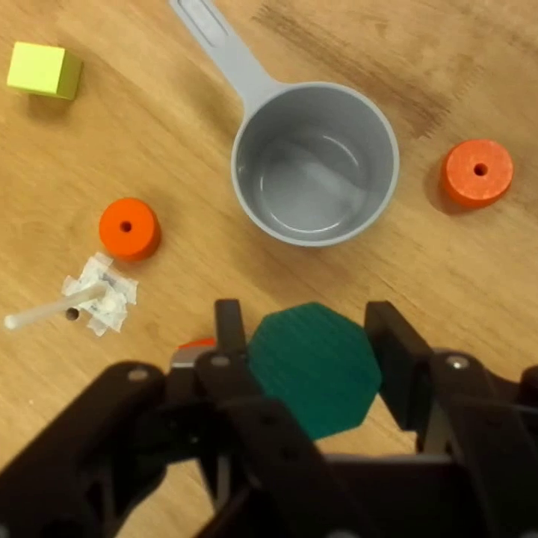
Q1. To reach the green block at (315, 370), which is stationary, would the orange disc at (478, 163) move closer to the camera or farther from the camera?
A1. Closer.

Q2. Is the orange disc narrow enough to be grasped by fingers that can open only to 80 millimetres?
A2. Yes.

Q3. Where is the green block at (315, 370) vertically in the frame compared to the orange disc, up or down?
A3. Down.

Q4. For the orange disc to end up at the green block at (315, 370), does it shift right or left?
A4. Left.

